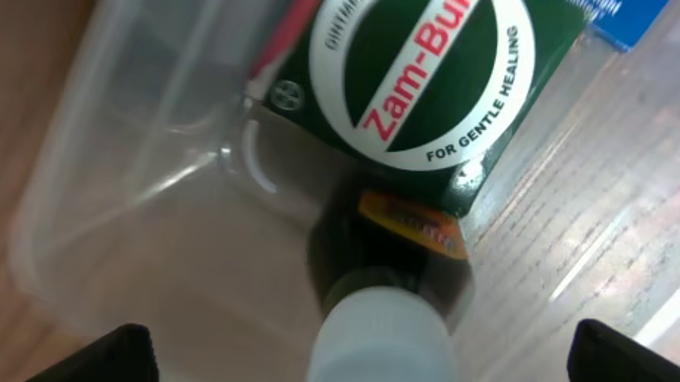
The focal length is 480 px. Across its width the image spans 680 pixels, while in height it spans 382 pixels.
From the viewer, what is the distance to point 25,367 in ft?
0.823

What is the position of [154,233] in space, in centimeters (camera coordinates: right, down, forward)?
(-8.5, 1.9, 22.0)

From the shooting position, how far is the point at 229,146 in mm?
204

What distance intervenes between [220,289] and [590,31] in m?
0.182

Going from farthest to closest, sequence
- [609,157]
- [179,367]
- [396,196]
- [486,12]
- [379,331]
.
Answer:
[179,367] > [609,157] > [396,196] > [486,12] > [379,331]

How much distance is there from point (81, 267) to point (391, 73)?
186 millimetres

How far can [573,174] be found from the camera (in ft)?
0.621

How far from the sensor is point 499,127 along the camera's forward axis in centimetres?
12.2

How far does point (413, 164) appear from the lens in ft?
0.413

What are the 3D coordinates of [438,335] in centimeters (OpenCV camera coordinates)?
(2.0, 2.9, 9.5)

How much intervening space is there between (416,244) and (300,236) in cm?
10.0

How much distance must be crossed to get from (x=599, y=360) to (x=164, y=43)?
0.610 feet

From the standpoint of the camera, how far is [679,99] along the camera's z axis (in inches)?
6.96

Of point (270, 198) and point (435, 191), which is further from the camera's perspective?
point (270, 198)

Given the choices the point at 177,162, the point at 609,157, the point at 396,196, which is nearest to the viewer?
the point at 396,196

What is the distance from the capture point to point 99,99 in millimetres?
206

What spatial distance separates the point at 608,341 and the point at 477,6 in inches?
3.13

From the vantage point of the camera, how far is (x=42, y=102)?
21.0 cm

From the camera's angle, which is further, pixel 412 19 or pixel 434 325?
pixel 412 19

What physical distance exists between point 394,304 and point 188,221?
0.473 feet

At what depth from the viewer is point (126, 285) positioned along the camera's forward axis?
0.229 meters

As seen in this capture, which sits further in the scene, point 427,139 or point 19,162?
point 19,162

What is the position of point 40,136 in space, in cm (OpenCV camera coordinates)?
(-13.4, -2.4, 21.5)
